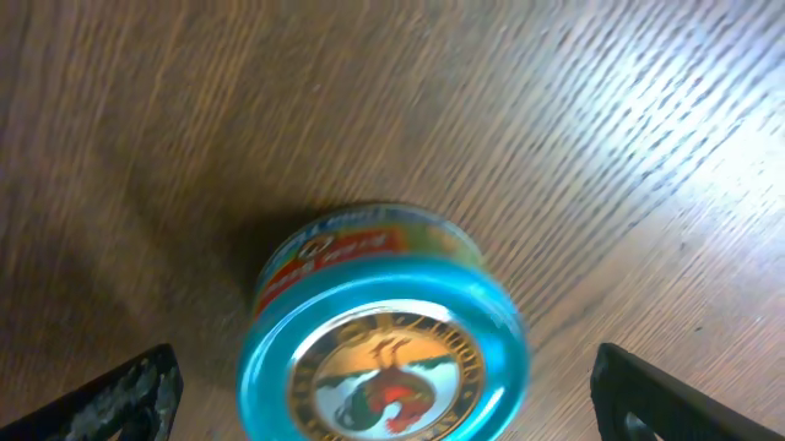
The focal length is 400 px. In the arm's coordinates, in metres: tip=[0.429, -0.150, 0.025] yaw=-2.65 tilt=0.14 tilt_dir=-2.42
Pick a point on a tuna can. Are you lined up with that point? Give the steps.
Tuna can: at (385, 355)
Spot straight below the gripper: (387, 364)
Offset right in the image ≈ -0.001 m
Offset up in the image ≈ 0.003 m
Image right, in the arm's axes = (cos(yaw), sin(yaw)) = (cos(-2.65), sin(-2.65)) = (-0.882, -0.472)
Image up, in the arm's axes = (-sin(yaw), cos(yaw)) = (0.472, -0.882)
Move = offset right * image right + offset up * image up = -0.001 * (-0.882, -0.472) + 0.003 * (0.472, -0.882) = (0.002, -0.002) m
New position = tip + move = (0.429, -0.150) + (0.002, -0.002) = (0.431, -0.152) m
Length of the move = sqrt(0.002^2 + (-0.002)^2) = 0.003 m
Lined up (within 0.02 m)? 0.003 < 0.02, so yes
